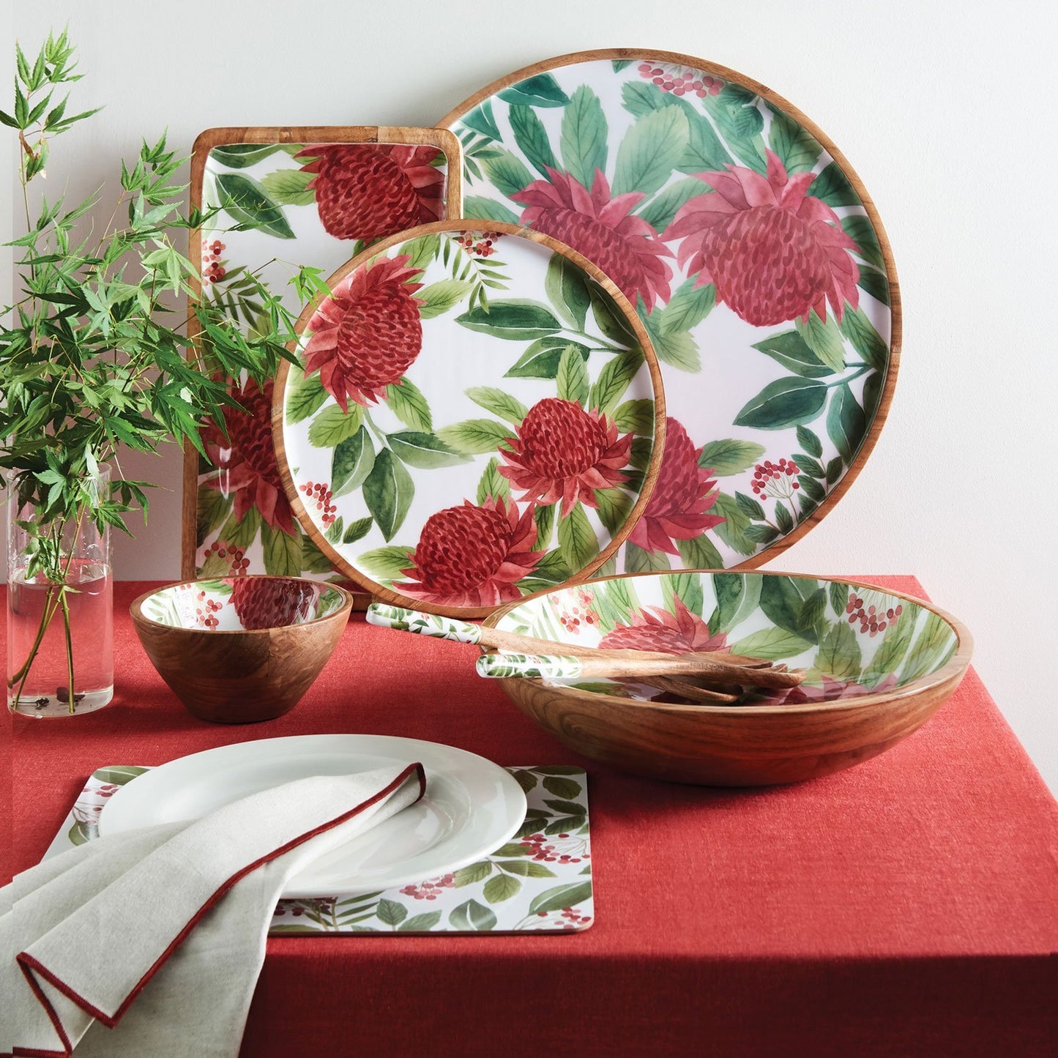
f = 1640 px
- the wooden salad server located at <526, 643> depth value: 109.9 cm
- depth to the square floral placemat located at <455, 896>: 95.1 cm
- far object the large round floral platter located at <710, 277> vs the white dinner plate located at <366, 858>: the large round floral platter
